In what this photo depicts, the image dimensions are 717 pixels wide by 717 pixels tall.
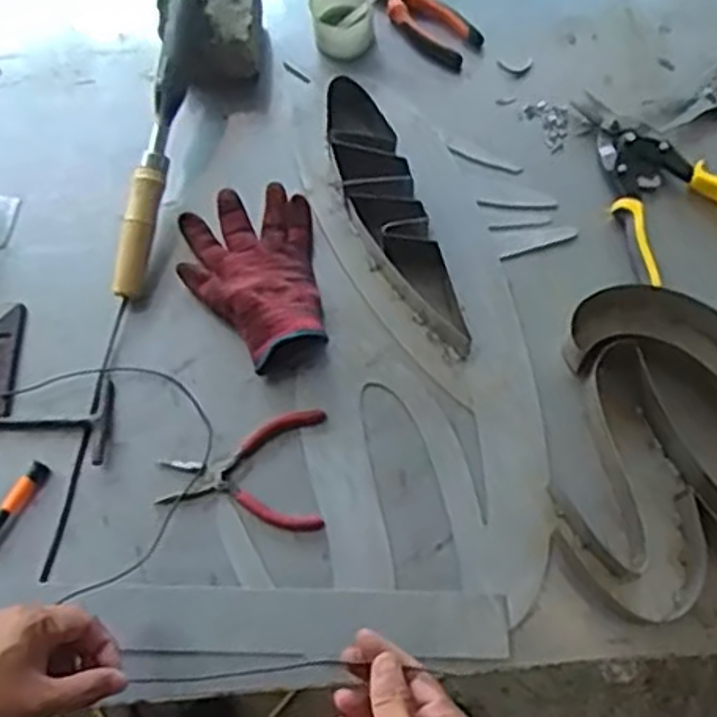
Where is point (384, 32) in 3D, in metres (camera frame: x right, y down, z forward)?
(0.028, -0.349, 0.956)

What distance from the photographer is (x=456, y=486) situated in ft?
2.59

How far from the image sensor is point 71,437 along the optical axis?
2.706 ft

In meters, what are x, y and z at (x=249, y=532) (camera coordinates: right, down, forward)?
(-0.094, 0.150, 0.790)

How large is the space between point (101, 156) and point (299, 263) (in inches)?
9.44

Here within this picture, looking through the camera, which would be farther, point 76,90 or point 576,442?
point 76,90

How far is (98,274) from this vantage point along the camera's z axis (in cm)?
86.7

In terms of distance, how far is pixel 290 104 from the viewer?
0.93 m

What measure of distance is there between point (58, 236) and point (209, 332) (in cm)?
18.2

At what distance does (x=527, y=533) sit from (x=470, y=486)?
0.06 m

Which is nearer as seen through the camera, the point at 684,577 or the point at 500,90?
the point at 684,577

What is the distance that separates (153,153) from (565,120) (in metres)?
0.41

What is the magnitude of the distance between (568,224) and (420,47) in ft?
0.85

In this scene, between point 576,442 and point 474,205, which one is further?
point 474,205

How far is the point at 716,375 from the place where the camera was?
2.529ft

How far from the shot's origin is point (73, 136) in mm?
936

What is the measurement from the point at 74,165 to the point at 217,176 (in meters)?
0.14

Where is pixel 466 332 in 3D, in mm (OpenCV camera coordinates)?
(99, -24, 820)

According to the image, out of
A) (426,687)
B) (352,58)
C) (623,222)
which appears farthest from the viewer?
(352,58)

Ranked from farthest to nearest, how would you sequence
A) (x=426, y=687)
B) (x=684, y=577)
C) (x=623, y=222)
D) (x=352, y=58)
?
(x=352, y=58)
(x=623, y=222)
(x=684, y=577)
(x=426, y=687)

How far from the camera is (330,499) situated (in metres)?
0.80

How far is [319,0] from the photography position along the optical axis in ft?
3.06

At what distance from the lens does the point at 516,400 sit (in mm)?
809
